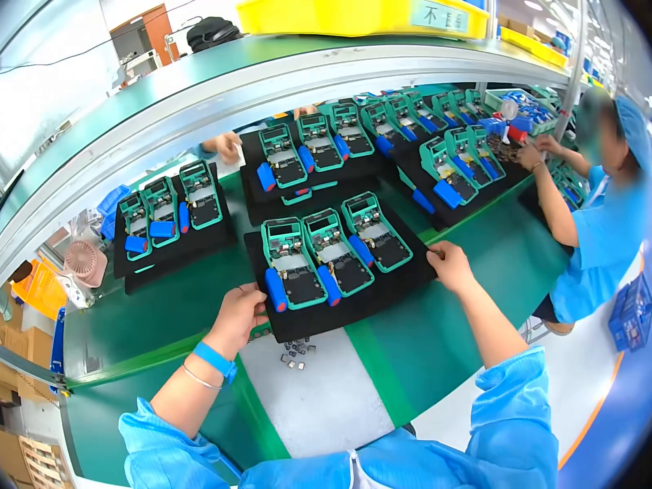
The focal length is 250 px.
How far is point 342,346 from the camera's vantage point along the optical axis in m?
0.428

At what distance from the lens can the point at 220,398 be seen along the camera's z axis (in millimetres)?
371

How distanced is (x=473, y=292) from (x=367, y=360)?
21.3cm

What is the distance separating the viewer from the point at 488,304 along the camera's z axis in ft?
1.107

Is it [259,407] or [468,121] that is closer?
[259,407]

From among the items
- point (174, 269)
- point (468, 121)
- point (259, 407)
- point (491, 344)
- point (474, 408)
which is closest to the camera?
point (474, 408)

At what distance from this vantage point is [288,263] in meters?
0.456

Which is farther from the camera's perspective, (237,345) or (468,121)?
(468,121)

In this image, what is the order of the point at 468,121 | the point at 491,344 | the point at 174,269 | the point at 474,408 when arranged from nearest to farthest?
the point at 474,408 < the point at 491,344 < the point at 174,269 < the point at 468,121

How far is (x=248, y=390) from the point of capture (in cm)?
38.2

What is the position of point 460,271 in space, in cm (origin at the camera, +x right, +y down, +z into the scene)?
(23.1, 4.7, 38.6)

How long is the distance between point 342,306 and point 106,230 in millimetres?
729

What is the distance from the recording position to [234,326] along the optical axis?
0.323 m

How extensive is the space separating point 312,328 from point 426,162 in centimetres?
44.6

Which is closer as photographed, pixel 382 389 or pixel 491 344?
pixel 491 344

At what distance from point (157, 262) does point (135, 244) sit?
0.069 metres

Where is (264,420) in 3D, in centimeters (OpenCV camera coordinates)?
(-10.0, 30.2, 34.3)

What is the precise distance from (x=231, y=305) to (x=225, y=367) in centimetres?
9.2

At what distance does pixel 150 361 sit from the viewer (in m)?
0.375

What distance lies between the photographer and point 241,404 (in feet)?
1.191

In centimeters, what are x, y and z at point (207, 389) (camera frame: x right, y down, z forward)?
(-15.5, 19.6, 26.7)

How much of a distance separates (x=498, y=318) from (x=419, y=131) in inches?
23.61

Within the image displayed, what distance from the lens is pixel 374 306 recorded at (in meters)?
0.437
